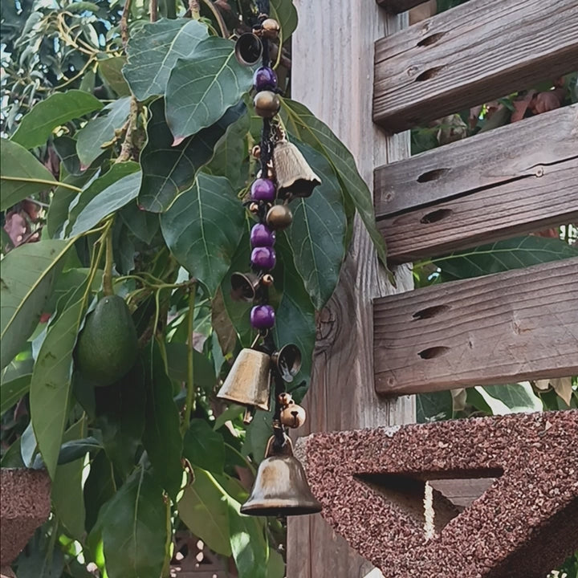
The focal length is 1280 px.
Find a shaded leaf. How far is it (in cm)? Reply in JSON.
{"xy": [204, 229], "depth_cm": 106.9}
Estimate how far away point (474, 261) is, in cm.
137.2
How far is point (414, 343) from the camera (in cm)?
125.2
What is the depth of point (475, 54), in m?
1.254
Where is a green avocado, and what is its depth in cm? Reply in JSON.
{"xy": [107, 342], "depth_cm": 103.9}
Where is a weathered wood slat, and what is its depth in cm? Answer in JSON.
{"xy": [478, 162], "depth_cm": 124.2}
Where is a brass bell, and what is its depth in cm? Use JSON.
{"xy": [280, 486], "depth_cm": 95.5}
